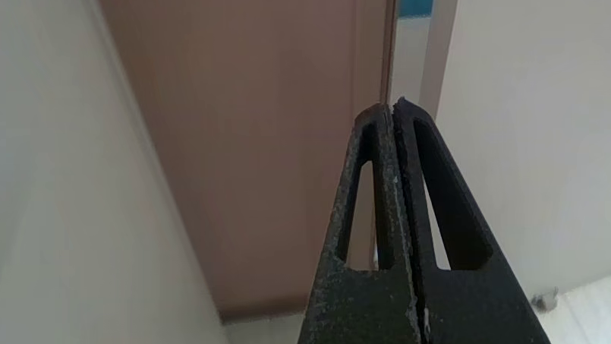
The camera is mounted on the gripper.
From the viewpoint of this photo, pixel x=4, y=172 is 27.1 centimeters away.
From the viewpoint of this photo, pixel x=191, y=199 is 79.0 centimeters away.
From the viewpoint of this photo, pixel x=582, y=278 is 96.7 centimeters away.
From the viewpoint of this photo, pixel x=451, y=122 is 56.9 centimeters away.
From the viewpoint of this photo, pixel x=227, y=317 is 107.9 centimeters away.
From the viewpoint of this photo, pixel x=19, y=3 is 30.9 centimeters away.
